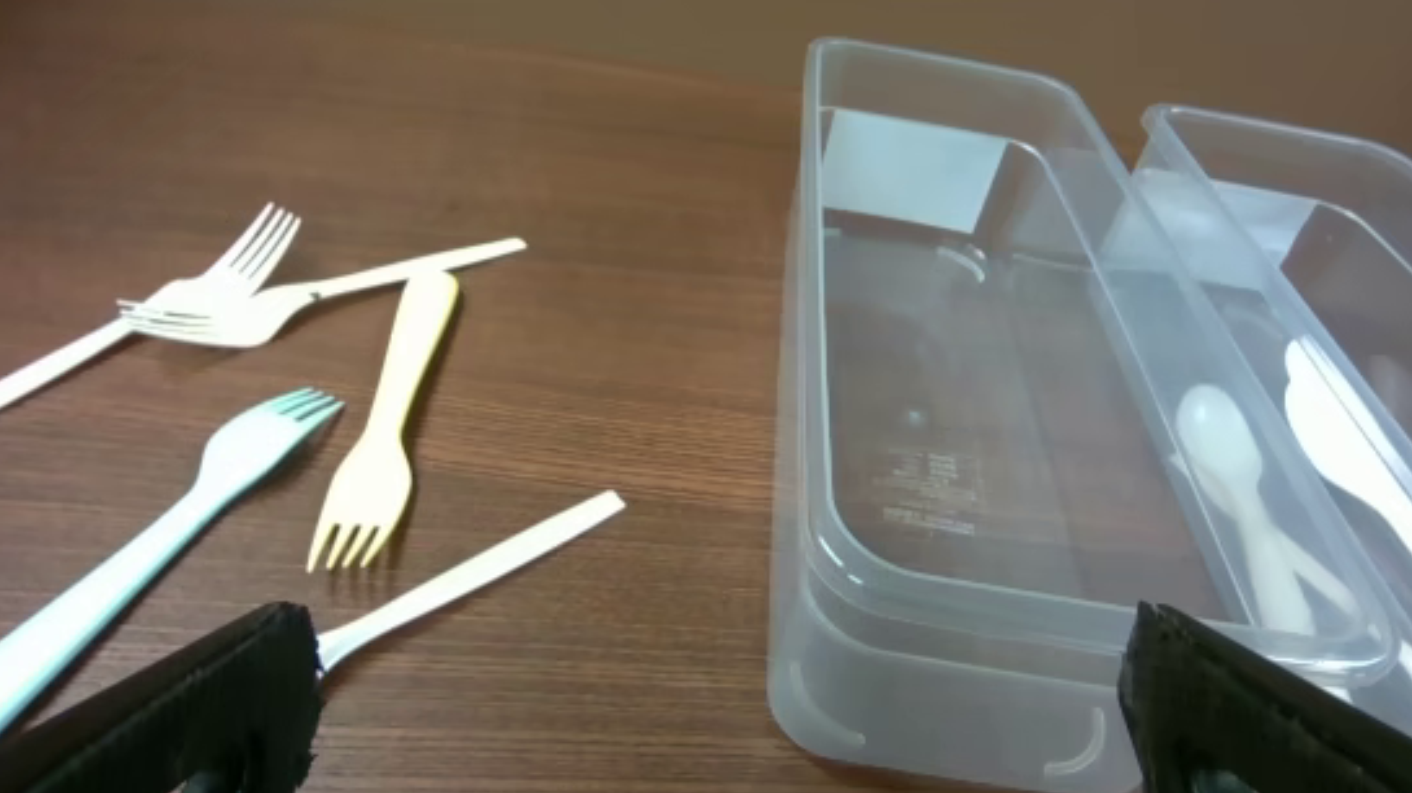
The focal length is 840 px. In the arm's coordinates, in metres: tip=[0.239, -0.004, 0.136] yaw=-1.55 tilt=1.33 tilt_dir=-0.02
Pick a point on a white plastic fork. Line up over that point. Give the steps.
White plastic fork: pixel (242, 268)
Going straight down, the gripper lands: below the image
Error right in the image ~ -0.185 m
Error up in the image ~ 0.245 m
Image right, in the arm's axes = (cos(yaw), sin(yaw)) = (cos(-1.55), sin(-1.55)) = (0.021, -1.000)
Image up, in the arm's axes = (-sin(yaw), cos(yaw)) = (1.000, 0.021)
Move = error right * image right + error up * image up = -0.185 * (0.021, -1.000) + 0.245 * (1.000, 0.021) = (0.241, 0.190) m
Target = tip + move = (0.239, -0.004) + (0.241, 0.190) = (0.480, 0.186) m
Distance to move = sqrt(0.241**2 + 0.190**2) = 0.307 m
Lined up before moving (within 0.02 m)? 0.307 >= 0.02, so no
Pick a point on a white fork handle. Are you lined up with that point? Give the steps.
White fork handle: pixel (68, 356)
Going straight down, the gripper lands: below the image
Error right in the image ~ -0.223 m
Error up in the image ~ 0.185 m
Image right, in the arm's axes = (cos(yaw), sin(yaw)) = (cos(-1.55), sin(-1.55)) = (0.021, -1.000)
Image up, in the arm's axes = (-sin(yaw), cos(yaw)) = (1.000, 0.021)
Move = error right * image right + error up * image up = -0.223 * (0.021, -1.000) + 0.185 * (1.000, 0.021) = (0.180, 0.227) m
Target = tip + move = (0.239, -0.004) + (0.180, 0.227) = (0.419, 0.223) m
Distance to move = sqrt(0.180**2 + 0.227**2) = 0.290 m
Lined up (within 0.02 m)? 0.290 >= 0.02, so no
